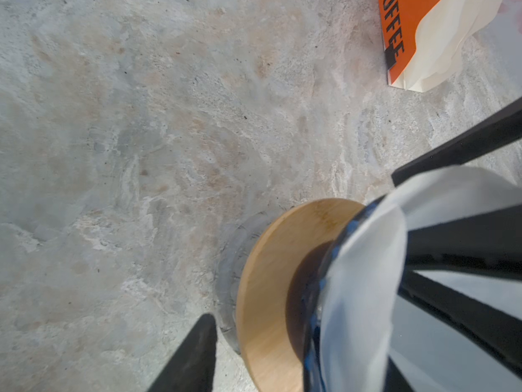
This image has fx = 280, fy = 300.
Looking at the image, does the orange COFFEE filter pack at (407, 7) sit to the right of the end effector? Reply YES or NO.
YES
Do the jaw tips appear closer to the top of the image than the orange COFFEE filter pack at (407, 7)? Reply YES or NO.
NO
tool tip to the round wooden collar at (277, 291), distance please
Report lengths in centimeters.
3.5 centimeters
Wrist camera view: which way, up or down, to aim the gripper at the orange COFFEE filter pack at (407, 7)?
up
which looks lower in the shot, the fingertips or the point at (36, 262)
the fingertips
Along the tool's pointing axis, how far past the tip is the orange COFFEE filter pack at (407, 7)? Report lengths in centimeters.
27.3 centimeters
